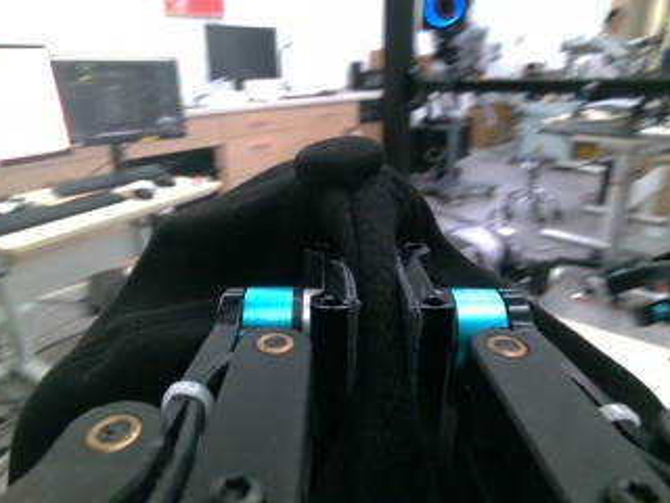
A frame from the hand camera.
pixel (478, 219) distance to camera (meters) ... 3.52
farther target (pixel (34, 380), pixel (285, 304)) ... pixel (34, 380)
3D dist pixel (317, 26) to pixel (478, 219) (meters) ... 1.97
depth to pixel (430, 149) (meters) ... 4.24
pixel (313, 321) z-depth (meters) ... 0.08
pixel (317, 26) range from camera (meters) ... 3.58
